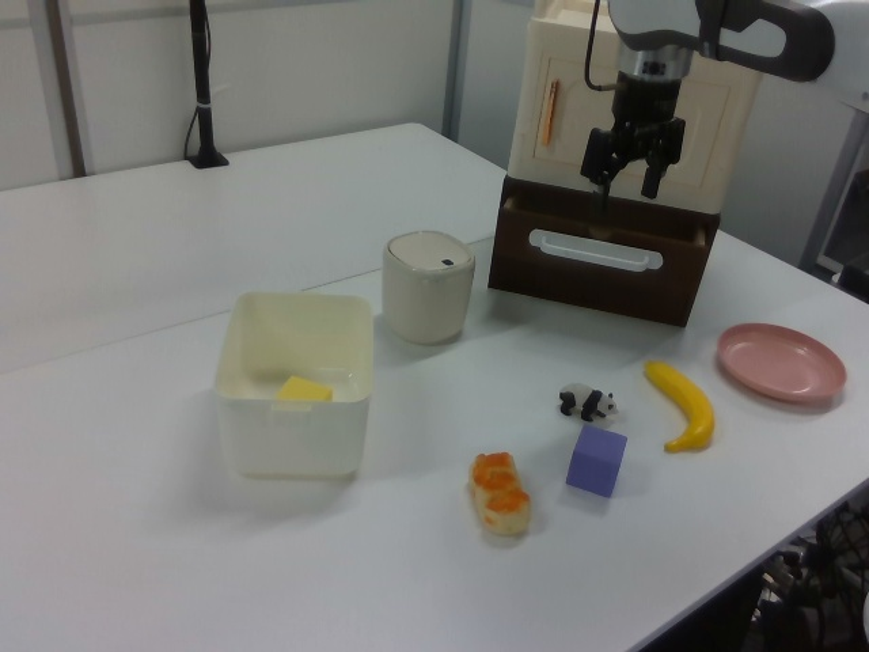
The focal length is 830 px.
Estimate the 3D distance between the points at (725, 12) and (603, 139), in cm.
26.5
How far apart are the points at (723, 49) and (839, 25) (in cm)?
10.2
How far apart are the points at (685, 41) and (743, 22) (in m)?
0.066
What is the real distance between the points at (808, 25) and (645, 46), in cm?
17.9
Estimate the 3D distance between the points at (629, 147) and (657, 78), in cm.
9.4
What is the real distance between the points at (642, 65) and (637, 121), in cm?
6.7
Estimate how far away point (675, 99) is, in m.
0.988
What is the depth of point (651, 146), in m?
1.037
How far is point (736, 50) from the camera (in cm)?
74.0
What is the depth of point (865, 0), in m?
0.674
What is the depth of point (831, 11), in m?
0.680
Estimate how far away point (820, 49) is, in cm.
68.3
